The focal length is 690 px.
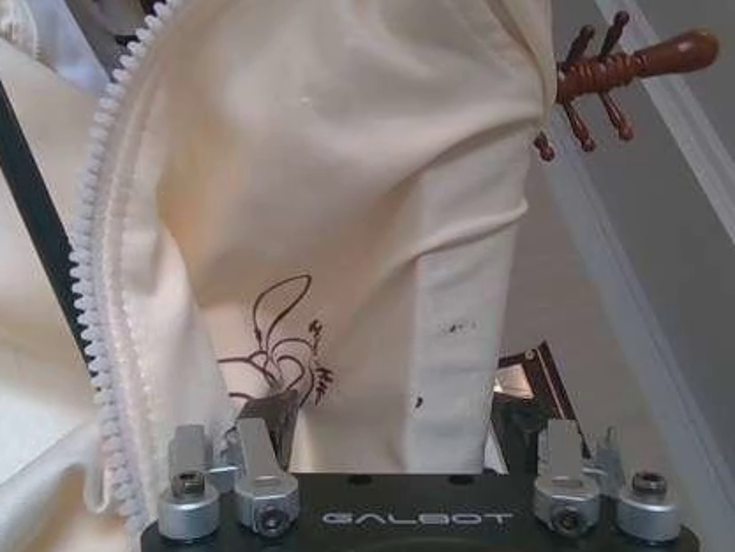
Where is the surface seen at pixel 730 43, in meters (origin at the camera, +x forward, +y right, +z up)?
(2.650, 1.409, 0.905)

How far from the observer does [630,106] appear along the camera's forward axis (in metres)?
3.303

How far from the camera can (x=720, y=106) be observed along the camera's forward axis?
288.2cm

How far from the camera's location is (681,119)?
3.058 meters

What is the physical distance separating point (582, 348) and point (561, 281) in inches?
15.70

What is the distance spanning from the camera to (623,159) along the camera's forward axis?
3.565 m

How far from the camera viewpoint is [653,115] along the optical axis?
3189 millimetres

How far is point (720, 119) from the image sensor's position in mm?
2903

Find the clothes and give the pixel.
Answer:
[332, 145]

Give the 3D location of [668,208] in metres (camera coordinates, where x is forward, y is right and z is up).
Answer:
(3.251, 1.420, 0.317)

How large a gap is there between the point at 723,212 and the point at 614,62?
1.729 metres

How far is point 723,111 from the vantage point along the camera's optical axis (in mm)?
2866

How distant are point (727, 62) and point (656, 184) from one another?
71.3 centimetres

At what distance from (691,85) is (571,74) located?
1.952 metres

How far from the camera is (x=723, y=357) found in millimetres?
3101
